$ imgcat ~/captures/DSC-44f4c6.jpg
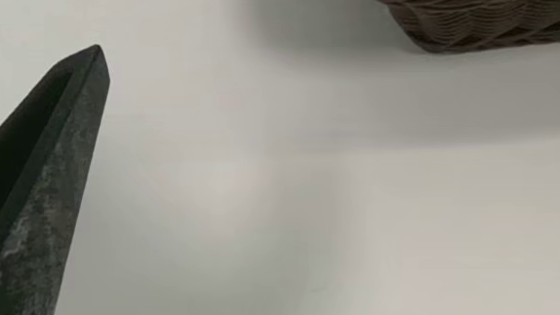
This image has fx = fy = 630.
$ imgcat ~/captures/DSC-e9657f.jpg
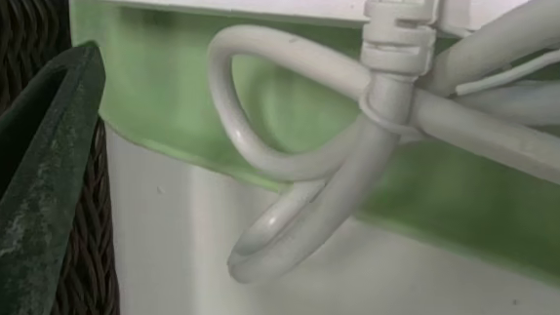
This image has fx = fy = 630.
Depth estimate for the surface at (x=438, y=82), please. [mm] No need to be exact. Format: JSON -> {"estimate_mm": 98}
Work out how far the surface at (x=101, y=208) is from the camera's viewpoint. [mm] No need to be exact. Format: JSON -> {"estimate_mm": 245}
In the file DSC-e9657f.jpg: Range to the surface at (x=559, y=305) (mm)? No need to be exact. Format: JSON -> {"estimate_mm": 142}
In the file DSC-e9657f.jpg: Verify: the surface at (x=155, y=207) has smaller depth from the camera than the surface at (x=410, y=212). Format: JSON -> {"estimate": false}
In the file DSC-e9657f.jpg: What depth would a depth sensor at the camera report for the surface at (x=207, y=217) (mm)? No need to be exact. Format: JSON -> {"estimate_mm": 215}
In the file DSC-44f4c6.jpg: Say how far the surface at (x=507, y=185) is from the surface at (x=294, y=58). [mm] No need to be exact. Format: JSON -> {"estimate_mm": 121}
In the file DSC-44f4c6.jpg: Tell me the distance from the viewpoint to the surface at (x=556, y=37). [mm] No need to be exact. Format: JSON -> {"estimate_mm": 290}
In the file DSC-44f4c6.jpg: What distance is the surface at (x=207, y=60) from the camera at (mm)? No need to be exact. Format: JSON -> {"estimate_mm": 332}
